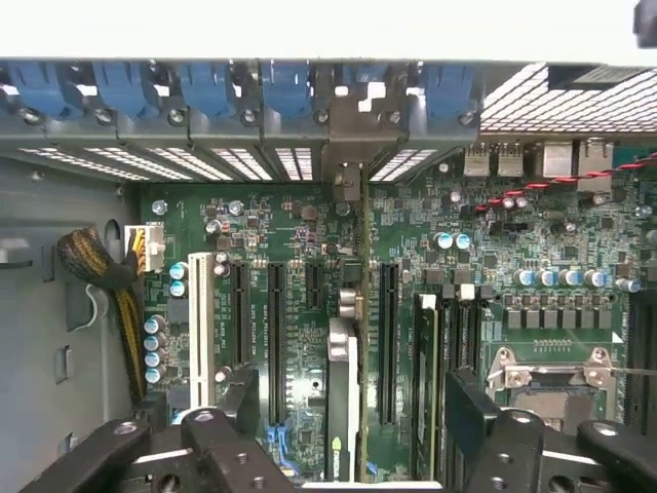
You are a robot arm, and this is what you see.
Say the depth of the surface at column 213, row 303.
22.1 centimeters
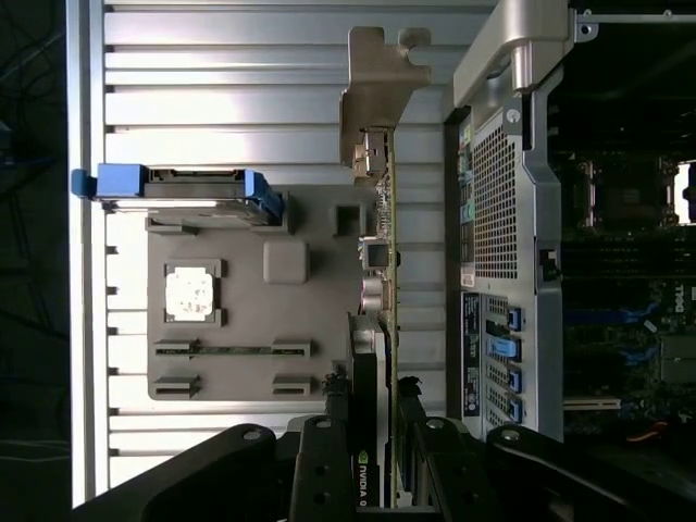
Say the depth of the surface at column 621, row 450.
38.8 centimeters
